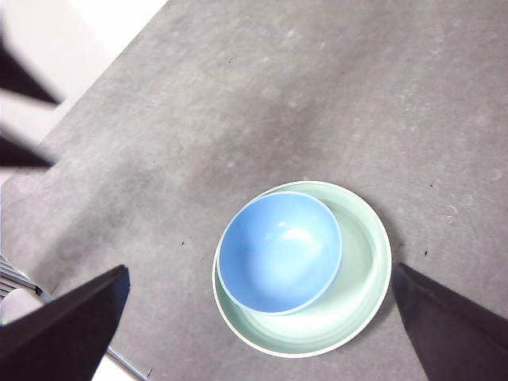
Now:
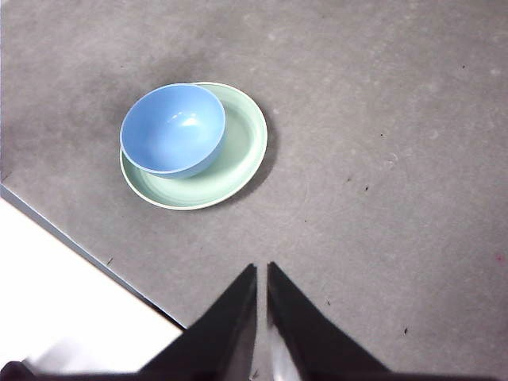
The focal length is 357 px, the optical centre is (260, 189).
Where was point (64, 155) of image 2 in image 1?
[105, 259]
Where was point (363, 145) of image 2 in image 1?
[411, 201]
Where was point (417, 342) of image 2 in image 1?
out of view
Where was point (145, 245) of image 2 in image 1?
[183, 351]
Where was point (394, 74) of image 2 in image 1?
[432, 114]
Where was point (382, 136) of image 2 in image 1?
[432, 186]
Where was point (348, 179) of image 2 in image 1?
[401, 244]
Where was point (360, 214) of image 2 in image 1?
hidden
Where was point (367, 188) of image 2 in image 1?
[426, 252]
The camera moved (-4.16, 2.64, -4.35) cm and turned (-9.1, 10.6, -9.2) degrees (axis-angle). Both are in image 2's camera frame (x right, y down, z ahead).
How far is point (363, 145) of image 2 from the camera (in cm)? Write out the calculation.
In image 1: (411, 201)
Lens distortion: small
Without the rotation = (411, 201) rotated by (9.1, -10.6, 9.2) degrees = (339, 163)
Parallax in x = 339 − 363 = -24 px
Pixels from centre = 339 − 260 = 79 px
Depth = (focal length × move right − pixels from centre × move ahead) ÷ parallax = (357 × (-4.16) − 79 × (-4.35)) ÷ (-24) = (-1485.12 − (-343.65)) ÷ (-24) = -1141.47 ÷ (-24) = 47.6 cm
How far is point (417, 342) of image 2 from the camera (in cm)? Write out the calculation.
In image 1: out of view, so can't triangulate
Depth by eye ≈ 36.9 cm
